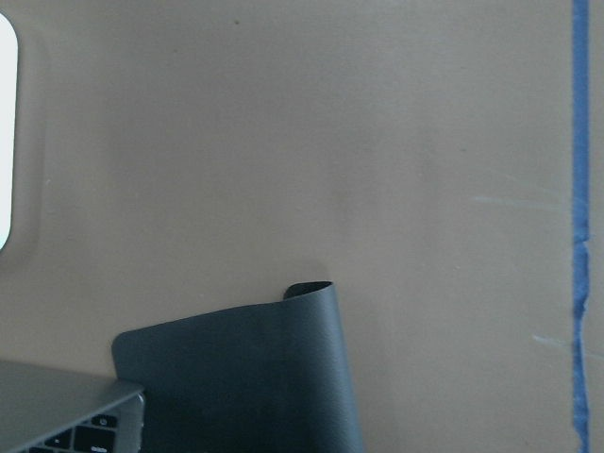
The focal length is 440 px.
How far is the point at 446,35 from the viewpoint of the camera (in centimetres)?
27.5

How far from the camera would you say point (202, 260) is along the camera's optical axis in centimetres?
28.3

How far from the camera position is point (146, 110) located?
0.285 metres

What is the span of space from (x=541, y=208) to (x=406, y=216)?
83mm

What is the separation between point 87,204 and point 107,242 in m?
0.028

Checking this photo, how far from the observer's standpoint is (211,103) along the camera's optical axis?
28.3cm

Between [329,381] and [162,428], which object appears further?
[162,428]

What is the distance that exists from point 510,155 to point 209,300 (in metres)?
0.212

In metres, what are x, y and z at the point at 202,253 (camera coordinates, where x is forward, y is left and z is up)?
(0.283, 0.065, -0.018)

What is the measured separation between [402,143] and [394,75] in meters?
0.044

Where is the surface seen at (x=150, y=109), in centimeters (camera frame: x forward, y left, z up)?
(28.5, 10.0, 7.5)

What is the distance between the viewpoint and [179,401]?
0.281m

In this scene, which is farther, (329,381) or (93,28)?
(93,28)

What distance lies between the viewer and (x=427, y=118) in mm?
276

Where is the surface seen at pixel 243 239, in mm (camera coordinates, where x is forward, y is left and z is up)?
(281, 38, -9)

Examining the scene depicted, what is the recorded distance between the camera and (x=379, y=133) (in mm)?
277

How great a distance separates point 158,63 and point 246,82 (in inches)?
2.35

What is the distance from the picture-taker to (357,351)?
10.94 inches

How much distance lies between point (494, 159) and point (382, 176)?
71mm

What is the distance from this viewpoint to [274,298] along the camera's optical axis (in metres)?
0.280
